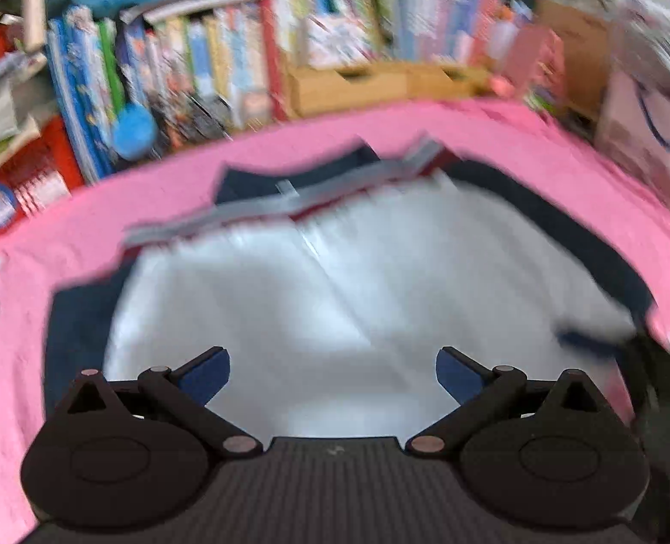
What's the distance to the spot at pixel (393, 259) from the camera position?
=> It's 20.3 cm away.
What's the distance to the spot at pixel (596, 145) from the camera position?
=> It's 45.3 cm away.
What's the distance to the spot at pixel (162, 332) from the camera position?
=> It's 16.0 cm away.
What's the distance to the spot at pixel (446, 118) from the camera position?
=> It's 49.8 cm away.
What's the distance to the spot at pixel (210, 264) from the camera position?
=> It's 19.9 cm away.
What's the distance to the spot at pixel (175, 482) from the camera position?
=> It's 4.5 cm away.
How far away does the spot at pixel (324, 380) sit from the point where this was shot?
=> 14.4 cm.
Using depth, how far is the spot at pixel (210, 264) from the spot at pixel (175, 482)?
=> ~16.8 cm
